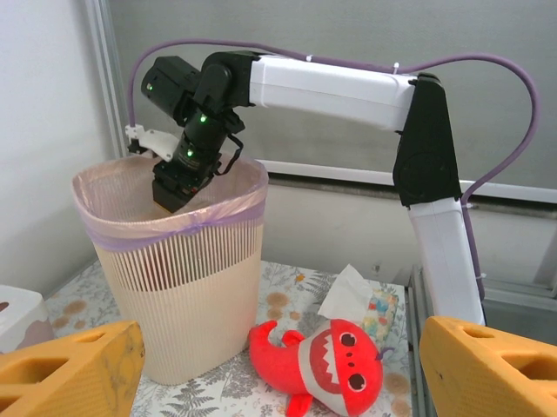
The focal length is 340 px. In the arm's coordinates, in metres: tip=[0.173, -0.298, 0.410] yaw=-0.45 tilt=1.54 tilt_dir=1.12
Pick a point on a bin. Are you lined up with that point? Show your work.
Bin: at (178, 287)
Where the gripper would land if lowered vertically: below the picture
Offset right in the picture ~ -0.130 m
Offset up in the picture ~ 0.272 m
Picture right, in the arm's axes = (cos(yaw), sin(yaw)) = (cos(-0.45), sin(-0.45)) = (0.900, -0.435)
Picture up, in the arm's axes = (-sin(yaw), cos(yaw)) = (0.435, 0.900)
Move = offset right * picture right + offset up * picture up = -0.130 * (0.900, -0.435) + 0.272 * (0.435, 0.900) = (0.001, 0.301) m
New position = tip + move = (0.173, -0.298) + (0.001, 0.301) = (0.174, 0.003) m
Distance to move = sqrt(0.001**2 + 0.301**2) = 0.301 m
Lined up (within 0.02 m)? 0.301 >= 0.02, so no
